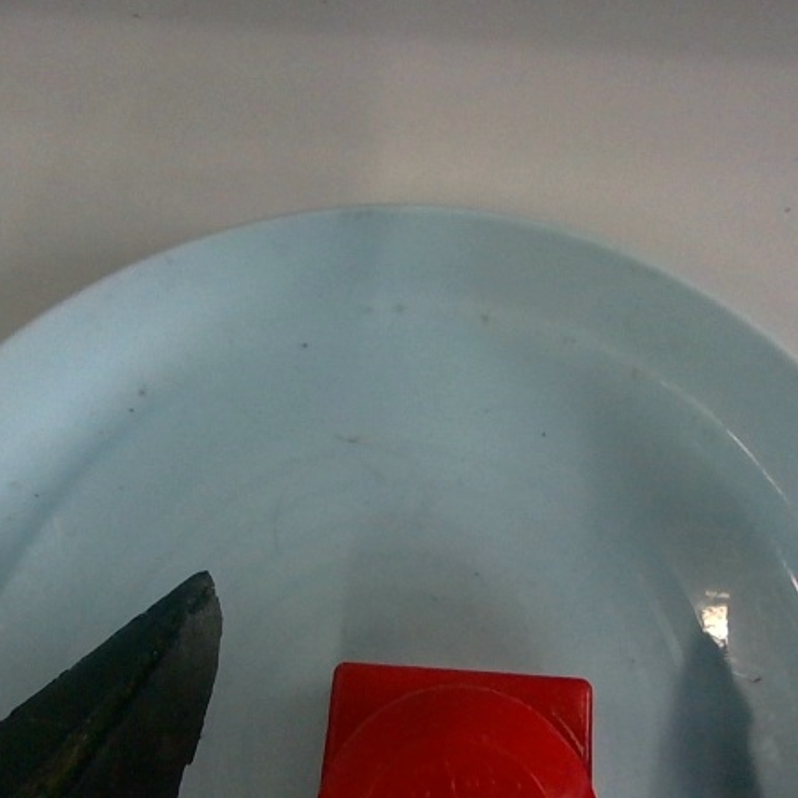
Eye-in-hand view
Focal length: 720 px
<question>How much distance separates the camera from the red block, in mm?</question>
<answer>74</answer>
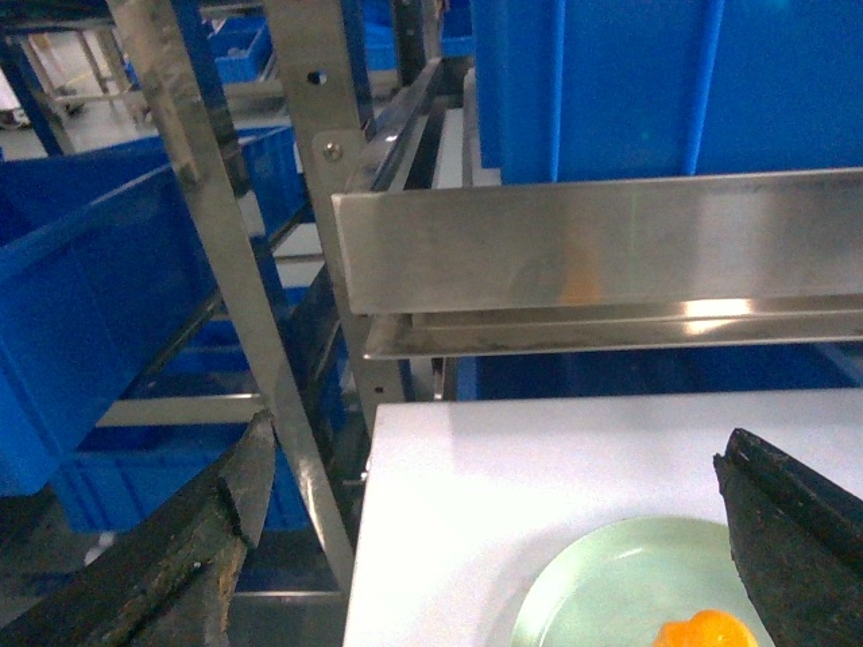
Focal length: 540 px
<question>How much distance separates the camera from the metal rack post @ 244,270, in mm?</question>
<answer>424</answer>
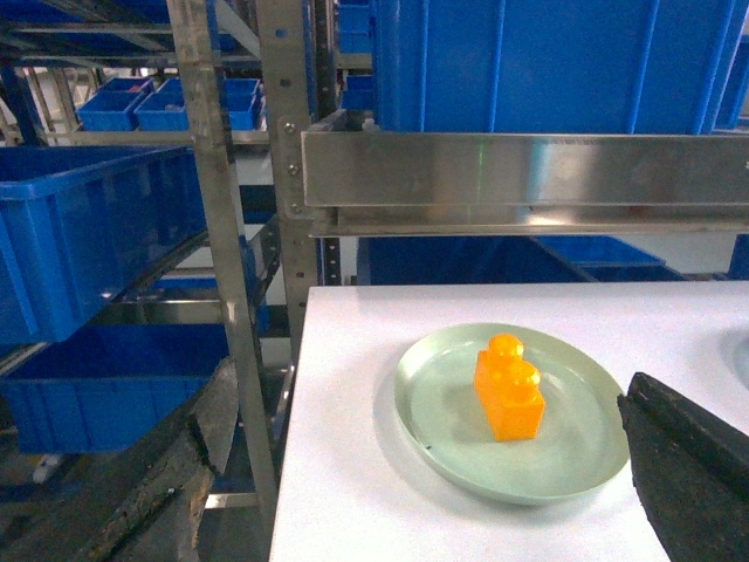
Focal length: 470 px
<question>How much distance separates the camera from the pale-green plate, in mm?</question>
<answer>356</answer>
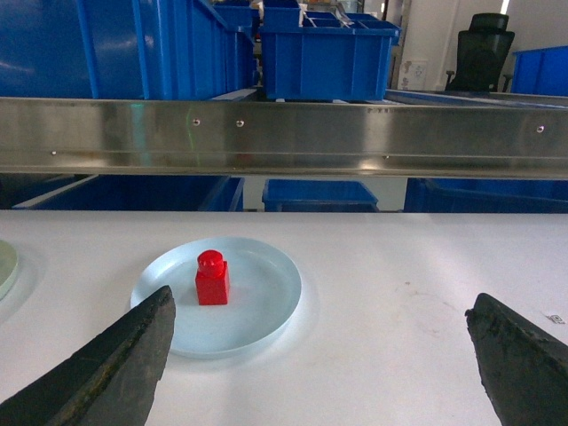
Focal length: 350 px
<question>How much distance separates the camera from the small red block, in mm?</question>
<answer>363</answer>
